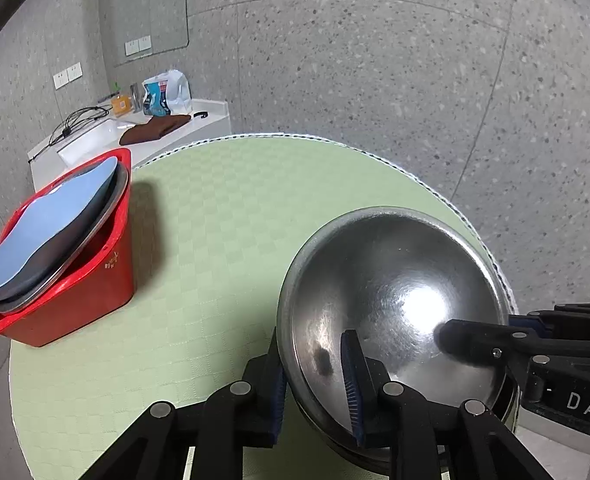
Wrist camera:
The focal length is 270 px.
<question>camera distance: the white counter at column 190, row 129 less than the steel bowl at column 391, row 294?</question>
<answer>No</answer>
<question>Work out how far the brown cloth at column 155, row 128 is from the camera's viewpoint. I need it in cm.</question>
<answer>74.1 cm</answer>
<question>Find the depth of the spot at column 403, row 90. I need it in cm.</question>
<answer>37.4 cm</answer>
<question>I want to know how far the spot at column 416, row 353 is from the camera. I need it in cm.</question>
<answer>13.7 cm</answer>
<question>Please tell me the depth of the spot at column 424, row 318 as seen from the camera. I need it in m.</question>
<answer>0.142 m</answer>
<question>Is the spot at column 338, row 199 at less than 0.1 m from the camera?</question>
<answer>No</answer>
